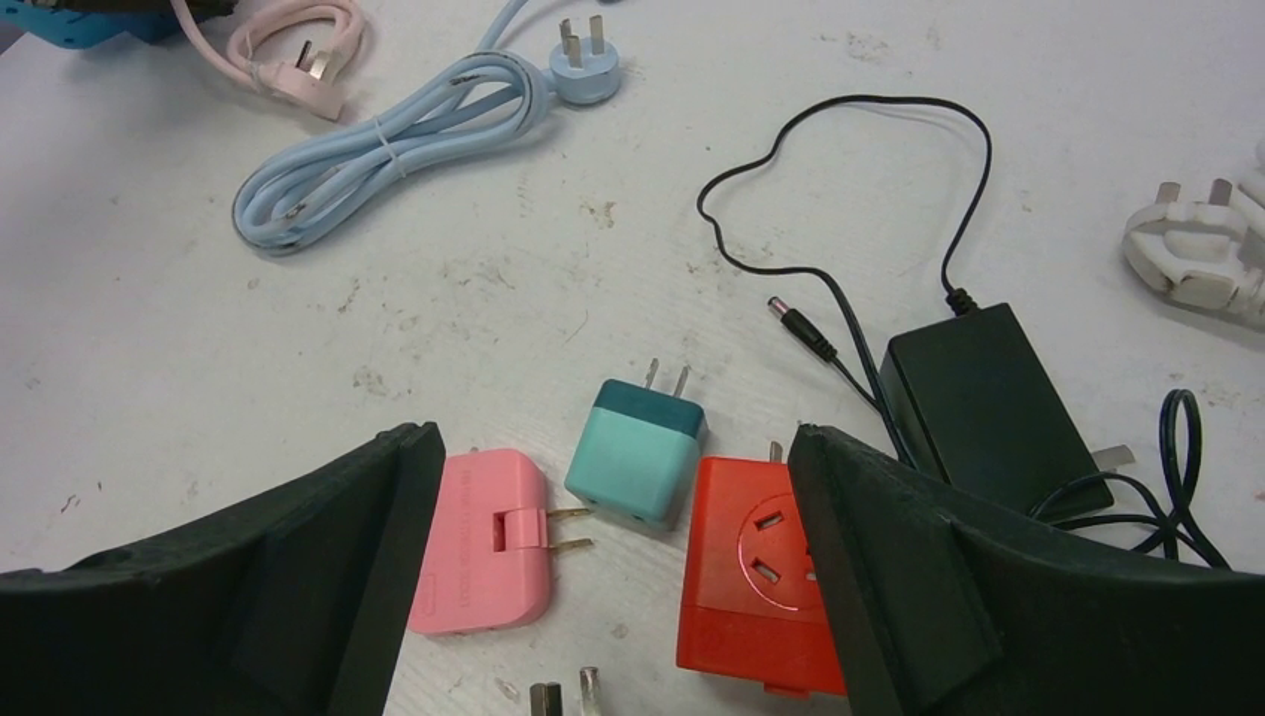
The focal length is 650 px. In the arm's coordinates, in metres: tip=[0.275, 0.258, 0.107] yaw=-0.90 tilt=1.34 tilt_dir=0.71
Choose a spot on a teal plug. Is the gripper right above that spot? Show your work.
Teal plug: at (639, 448)
Spot straight below the gripper: (665, 517)
Error right in the picture ≈ -0.008 m
Error up in the picture ≈ 0.024 m
Picture right, in the arm's axes = (cos(yaw), sin(yaw)) = (cos(-0.90), sin(-0.90)) = (0.622, -0.783)
Picture up, in the arm's axes = (-sin(yaw), cos(yaw)) = (0.783, 0.622)
Move = error right × picture right + error up × picture up = -0.008 × (0.622, -0.783) + 0.024 × (0.783, 0.622) = (0.014, 0.021) m
Target = tip + move = (0.275, 0.258) + (0.014, 0.021) = (0.289, 0.279) m
Length of the move = √(0.014² + 0.021²) = 0.025 m
Lined up (within 0.02 m)? 0.025 ≥ 0.02, so no
